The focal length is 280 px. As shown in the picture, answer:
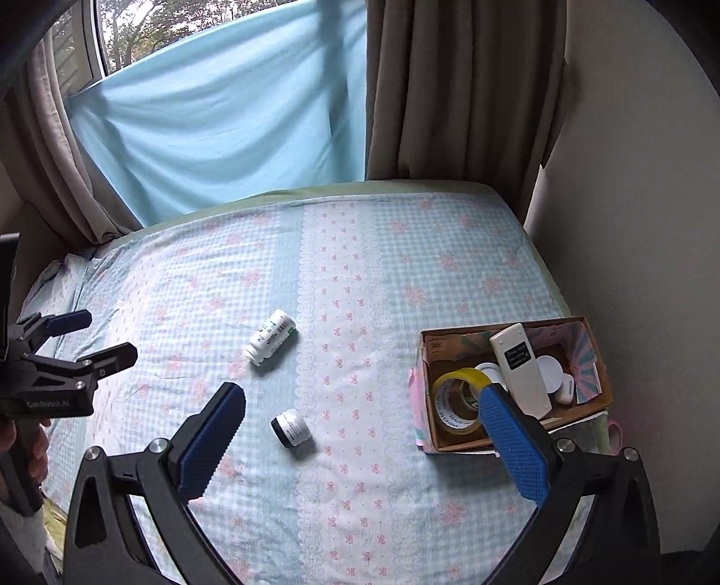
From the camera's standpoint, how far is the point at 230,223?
0.71 m

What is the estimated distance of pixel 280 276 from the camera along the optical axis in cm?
59.4

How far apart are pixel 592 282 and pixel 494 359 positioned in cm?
44.4

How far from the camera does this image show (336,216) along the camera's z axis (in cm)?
68.6

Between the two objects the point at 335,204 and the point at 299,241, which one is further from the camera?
the point at 335,204

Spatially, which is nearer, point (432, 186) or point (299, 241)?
point (299, 241)

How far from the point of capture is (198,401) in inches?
17.51

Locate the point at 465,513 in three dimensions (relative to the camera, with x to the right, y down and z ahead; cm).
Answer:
(16.2, 31.5, 31.3)

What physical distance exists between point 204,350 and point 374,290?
1.237 feet

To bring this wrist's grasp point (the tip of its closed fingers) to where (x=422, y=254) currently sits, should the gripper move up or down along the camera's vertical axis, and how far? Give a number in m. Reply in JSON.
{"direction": "up", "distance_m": 0.157}

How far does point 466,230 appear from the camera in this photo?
0.63m

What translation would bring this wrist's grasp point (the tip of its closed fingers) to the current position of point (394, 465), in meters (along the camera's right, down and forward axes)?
(0.053, 0.208, 0.249)

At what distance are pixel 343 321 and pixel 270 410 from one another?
21.5 cm

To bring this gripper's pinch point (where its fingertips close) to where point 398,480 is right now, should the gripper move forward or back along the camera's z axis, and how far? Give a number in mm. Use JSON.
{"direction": "forward", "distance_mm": 233}

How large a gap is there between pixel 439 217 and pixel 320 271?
0.34 metres

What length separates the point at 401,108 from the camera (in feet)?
2.00

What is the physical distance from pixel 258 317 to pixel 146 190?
968 millimetres

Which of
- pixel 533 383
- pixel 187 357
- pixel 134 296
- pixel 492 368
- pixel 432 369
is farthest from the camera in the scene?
pixel 134 296

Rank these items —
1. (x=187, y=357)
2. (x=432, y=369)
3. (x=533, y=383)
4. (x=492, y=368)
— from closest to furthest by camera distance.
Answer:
(x=533, y=383)
(x=492, y=368)
(x=432, y=369)
(x=187, y=357)

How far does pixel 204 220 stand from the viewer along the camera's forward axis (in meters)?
0.72

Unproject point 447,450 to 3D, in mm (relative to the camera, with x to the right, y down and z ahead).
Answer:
(109, 176, 297)

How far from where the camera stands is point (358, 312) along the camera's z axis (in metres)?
0.53

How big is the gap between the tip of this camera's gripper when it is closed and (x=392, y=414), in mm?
332

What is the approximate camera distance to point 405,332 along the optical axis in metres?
0.50

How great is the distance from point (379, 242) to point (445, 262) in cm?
16.0

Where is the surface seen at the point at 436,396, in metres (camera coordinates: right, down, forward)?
(0.116, 0.135, 0.393)

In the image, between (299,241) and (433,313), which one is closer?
(433,313)
